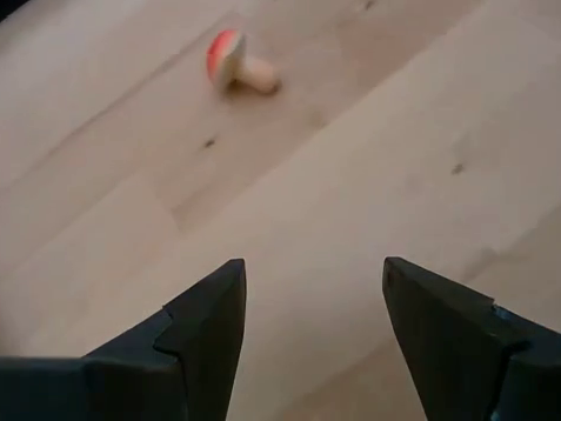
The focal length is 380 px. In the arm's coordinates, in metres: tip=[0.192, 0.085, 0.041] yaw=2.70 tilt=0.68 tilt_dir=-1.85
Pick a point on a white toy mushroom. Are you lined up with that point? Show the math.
White toy mushroom: pixel (231, 67)
Where the gripper would land if it went straight down: (318, 298)
Gap right in the image ≈ -0.039 m
Gap up in the image ≈ 0.110 m
Image right, in the arm's axes = (cos(yaw), sin(yaw)) = (cos(2.70), sin(2.70)) = (-0.904, 0.427)
Image up, in the arm's axes = (-sin(yaw), cos(yaw)) = (-0.427, -0.904)
Move = gap right × image right + gap up × image up = -0.039 × (-0.904, 0.427) + 0.110 × (-0.427, -0.904) = (-0.012, -0.116) m
New position = tip + move = (0.192, 0.085) + (-0.012, -0.116) = (0.180, -0.031) m
Length of the move = √((-0.012)² + (-0.116)²) = 0.117 m
Lined up (within 0.02 m)? 0.117 ≥ 0.02, so no
